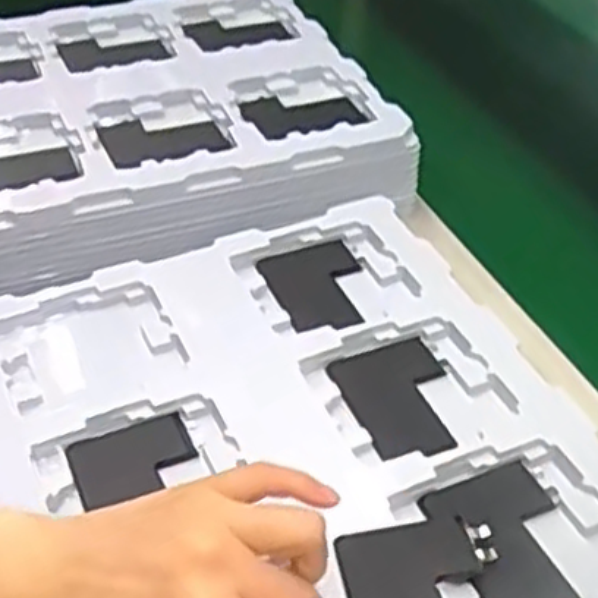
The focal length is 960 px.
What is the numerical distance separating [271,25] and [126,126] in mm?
183

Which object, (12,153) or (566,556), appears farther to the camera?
(12,153)

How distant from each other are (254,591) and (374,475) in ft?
0.390

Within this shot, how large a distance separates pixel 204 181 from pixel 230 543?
1.031 feet

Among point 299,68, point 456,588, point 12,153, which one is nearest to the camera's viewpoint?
point 456,588

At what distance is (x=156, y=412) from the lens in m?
0.480

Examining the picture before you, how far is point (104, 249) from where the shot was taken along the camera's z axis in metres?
0.601

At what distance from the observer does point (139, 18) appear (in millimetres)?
783

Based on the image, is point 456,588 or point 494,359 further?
point 494,359

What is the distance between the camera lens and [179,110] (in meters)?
0.677

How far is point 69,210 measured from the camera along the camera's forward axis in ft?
1.894

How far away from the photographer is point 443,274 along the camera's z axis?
1.801ft

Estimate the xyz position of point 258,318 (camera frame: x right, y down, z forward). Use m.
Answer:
(-0.022, 0.011, 0.530)

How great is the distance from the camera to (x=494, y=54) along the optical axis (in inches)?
51.85

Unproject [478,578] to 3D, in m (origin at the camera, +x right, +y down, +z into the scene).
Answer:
(0.076, 0.118, 0.395)

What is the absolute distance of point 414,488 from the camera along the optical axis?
43.7 centimetres

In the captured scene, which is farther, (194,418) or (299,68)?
(299,68)

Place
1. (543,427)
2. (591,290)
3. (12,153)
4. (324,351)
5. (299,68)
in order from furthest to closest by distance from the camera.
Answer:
1. (591,290)
2. (299,68)
3. (12,153)
4. (324,351)
5. (543,427)

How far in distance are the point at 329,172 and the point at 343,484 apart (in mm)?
254

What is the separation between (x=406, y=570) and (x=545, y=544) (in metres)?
0.070

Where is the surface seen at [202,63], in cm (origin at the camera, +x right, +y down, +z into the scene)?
(-6.9, -17.0, 71.6)

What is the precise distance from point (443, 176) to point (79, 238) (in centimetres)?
90.6

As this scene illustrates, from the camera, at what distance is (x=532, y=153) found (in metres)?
1.387
